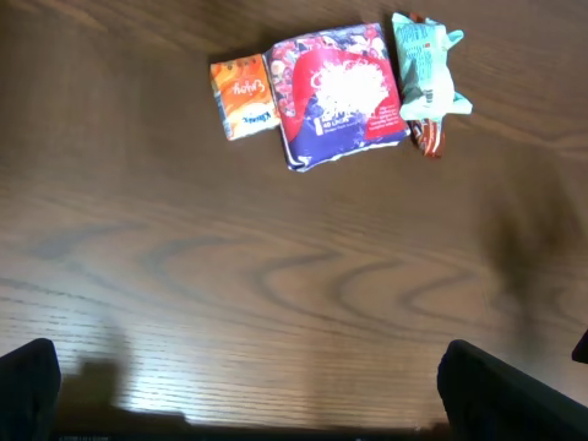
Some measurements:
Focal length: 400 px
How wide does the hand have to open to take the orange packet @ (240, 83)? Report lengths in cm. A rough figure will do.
Somewhere near 5 cm.

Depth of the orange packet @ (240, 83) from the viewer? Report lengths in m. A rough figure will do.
0.39 m from the camera.

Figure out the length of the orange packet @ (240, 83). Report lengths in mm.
Around 74 mm, longest side.

